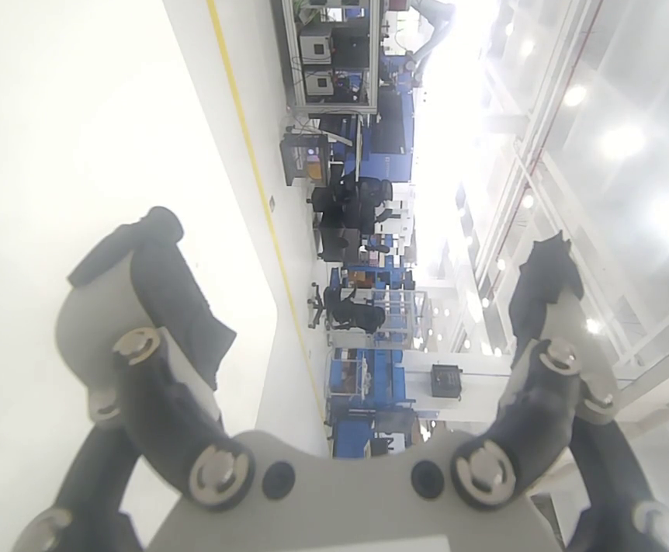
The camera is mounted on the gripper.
Q: How far does the camera sit from the spot at pixel x=8, y=259, in feet? Round it.
A: 1ft.
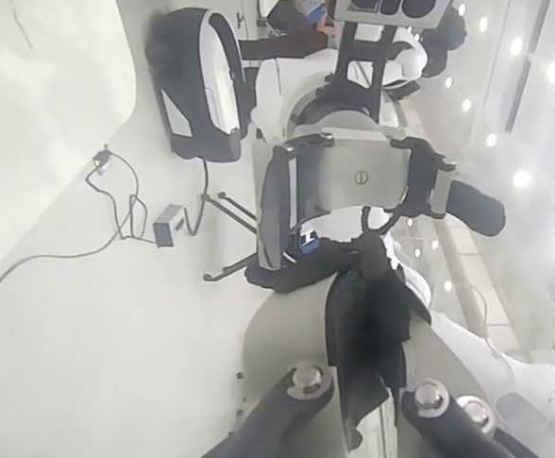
Q: How far does the camera sit from the spot at pixel x=77, y=335, in feet? Round it.
A: 5ft.
